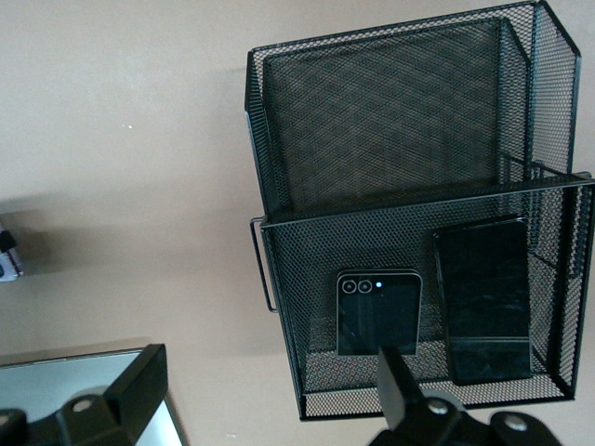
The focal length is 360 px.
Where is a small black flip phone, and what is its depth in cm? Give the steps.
Location: (376, 312)
Edge pixels: (337, 313), (419, 313)
Size in the image = 419 - 337 = 82 px
True size ≈ 7.1 cm
Depth = focal length * true size / size in the image = 360 * 7.1 / 82 = 31.2 cm
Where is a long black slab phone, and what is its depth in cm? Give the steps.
Location: (483, 301)
Edge pixels: (444, 306), (529, 296)
Size in the image = sqrt((529 - 444)^2 + (306 - 296)^2) = 86 px
True size ≈ 7.0 cm
Depth = focal length * true size / size in the image = 360 * 7.0 / 86 = 29.3 cm
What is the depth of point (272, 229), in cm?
29.6
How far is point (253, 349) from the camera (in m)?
0.498
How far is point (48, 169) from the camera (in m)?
0.429
